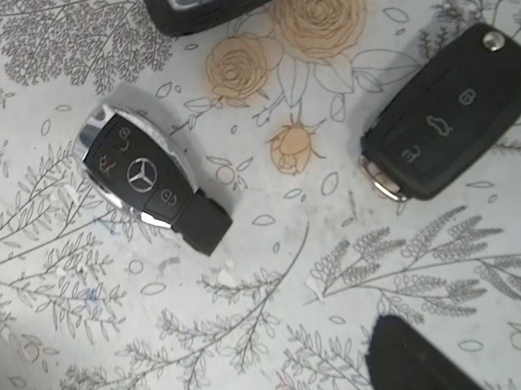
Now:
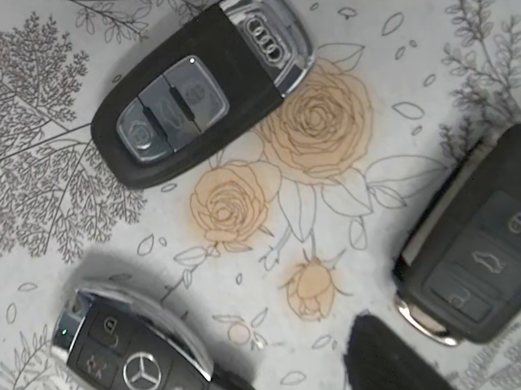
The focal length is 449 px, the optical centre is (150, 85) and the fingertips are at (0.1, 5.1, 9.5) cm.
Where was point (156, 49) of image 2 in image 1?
out of view
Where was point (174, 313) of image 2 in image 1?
[177, 147]
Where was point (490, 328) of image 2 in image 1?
[434, 185]
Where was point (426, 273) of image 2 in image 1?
[386, 129]
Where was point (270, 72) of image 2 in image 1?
out of view
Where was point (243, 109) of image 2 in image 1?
out of view
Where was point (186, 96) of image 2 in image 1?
out of view
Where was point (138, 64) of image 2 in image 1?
out of view
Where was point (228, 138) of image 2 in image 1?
[246, 4]
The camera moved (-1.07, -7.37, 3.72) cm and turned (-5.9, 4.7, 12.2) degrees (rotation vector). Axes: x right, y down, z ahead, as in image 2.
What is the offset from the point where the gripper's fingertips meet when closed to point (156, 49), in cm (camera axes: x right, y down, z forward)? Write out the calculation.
In image 1: out of view, so can't triangulate
Depth: about 15.1 cm
Right of the camera = (x - centre x) * depth / focal length = (156 - 150) * 15.1 / 449 = 0.2 cm
Down from the camera = (y - centre y) * depth / focal length = (49 - 85) * 15.1 / 449 = -1.2 cm
Offset = (right, down, depth) - fingertips = (0.2, -1.2, 15.1) - (0.1, 5.1, 9.5) = (0.1, -6.3, 5.6) cm
Would closing now pinch that exact spot? no
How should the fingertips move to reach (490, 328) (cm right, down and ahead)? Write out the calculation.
In image 1: (434, 185)
Lens distortion: small
Corrected for the turn = (434, 185) rotated by (5.9, -4.7, -12.2) degrees = (391, 80)
Disparity in y = 80 - 328 = -248 px
Pixels from centre = 80 - 85 = -5 px
Depth = (focal length * move down - pixels from centre * move ahead) / disparity = (449 * (-7.37) - (-5) * 3.72) / (-248) = (-3309.13 - (-18.6)) / (-248) = -3290.53 / (-248) = 13.3 cm
Right of the camera: about 10.1 cm
Down from the camera: about 6.7 cm
Offset = (right, down, depth) - fingertips = (10.1, 6.7, 13.3) - (0.1, 5.1, 9.5) = (10.0, 1.6, 3.8) cm
Would closing now pinch that exact spot? no
